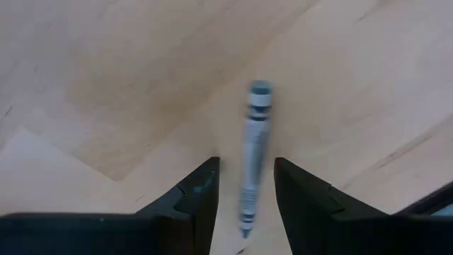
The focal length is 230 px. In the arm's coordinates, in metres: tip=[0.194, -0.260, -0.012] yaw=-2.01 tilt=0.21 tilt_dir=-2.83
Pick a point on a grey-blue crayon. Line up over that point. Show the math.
Grey-blue crayon: pixel (260, 98)
Spot straight below the gripper: (249, 169)
Gap right in the picture ≈ 0.003 m
Gap up in the picture ≈ 0.037 m
Picture right, in the arm's axes = (cos(yaw), sin(yaw)) = (cos(-2.01), sin(-2.01)) = (-0.425, -0.905)
Picture up, in the arm's axes = (-sin(yaw), cos(yaw)) = (0.905, -0.425)
Move = gap right × picture right + gap up × picture up = 0.003 × (-0.425, -0.905) + 0.037 × (0.905, -0.425) = (0.032, -0.018) m
Target = tip + move = (0.194, -0.260) + (0.032, -0.018) = (0.226, -0.278) m
Length of the move = √(0.032² + (-0.018)²) = 0.037 m
Lined up to begin with (within 0.02 m)? 0.037 ≥ 0.02, so no
